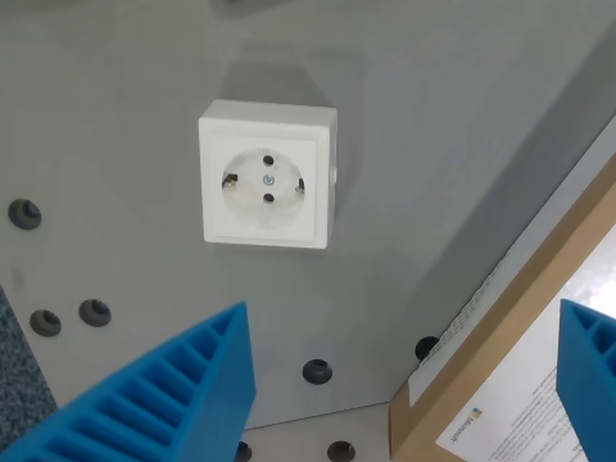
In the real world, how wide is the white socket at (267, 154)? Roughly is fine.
64 millimeters
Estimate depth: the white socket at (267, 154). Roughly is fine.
384 millimeters
